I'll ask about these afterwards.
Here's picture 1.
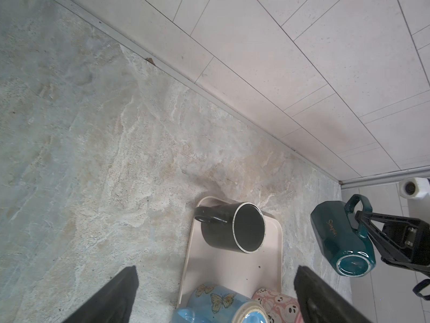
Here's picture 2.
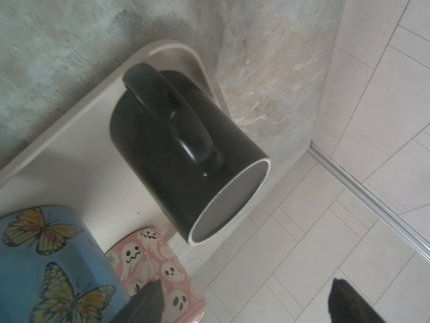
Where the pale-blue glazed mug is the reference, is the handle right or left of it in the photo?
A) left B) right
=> B) right
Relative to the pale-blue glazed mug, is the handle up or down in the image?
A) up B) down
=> A) up
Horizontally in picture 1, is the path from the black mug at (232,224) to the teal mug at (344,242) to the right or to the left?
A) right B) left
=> A) right
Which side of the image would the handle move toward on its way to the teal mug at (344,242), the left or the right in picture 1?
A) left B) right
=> B) right
